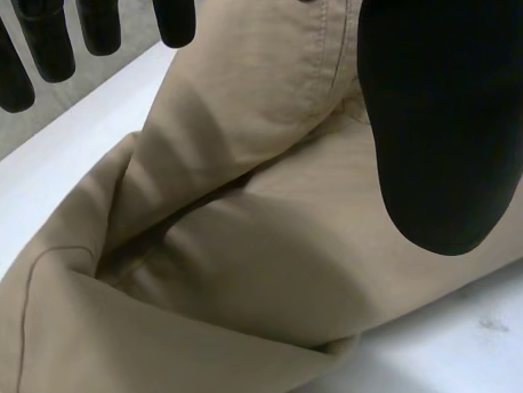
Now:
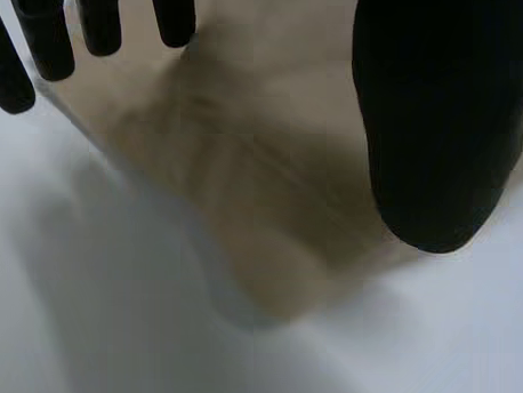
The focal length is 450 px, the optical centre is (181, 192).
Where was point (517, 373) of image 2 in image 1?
out of view
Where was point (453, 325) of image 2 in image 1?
out of view
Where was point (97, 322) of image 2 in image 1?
out of view
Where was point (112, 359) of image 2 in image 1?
out of view
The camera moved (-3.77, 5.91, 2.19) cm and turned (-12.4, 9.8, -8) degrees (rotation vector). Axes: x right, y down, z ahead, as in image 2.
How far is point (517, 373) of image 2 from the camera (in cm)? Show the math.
Match in image 1: out of view, so can't triangulate
Depth by eye ~ 13.5 cm
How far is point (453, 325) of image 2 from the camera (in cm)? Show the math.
Match in image 1: out of view, so can't triangulate
Depth by eye ~ 14.3 cm
